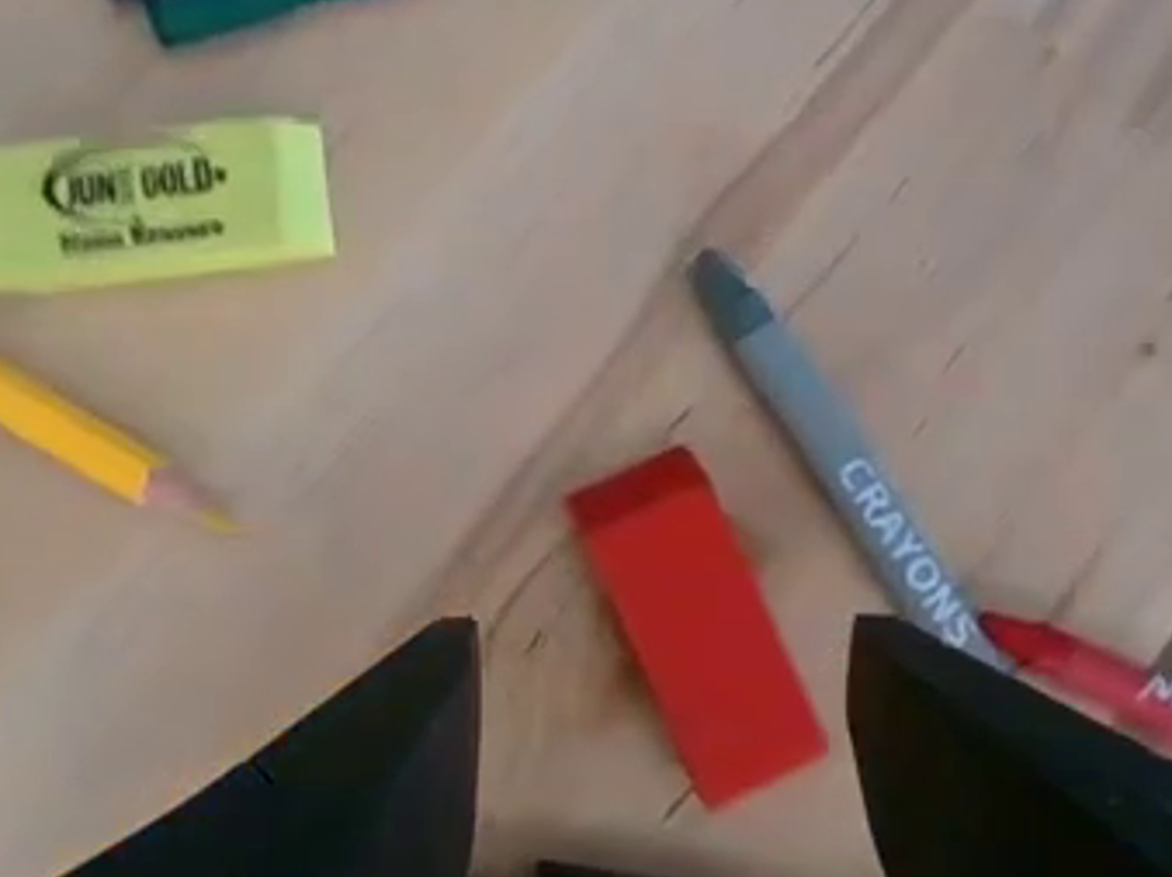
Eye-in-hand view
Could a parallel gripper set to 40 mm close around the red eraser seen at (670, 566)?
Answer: Yes.
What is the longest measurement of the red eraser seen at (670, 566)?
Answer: About 49 mm.
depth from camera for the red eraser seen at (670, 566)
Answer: That's 161 mm.
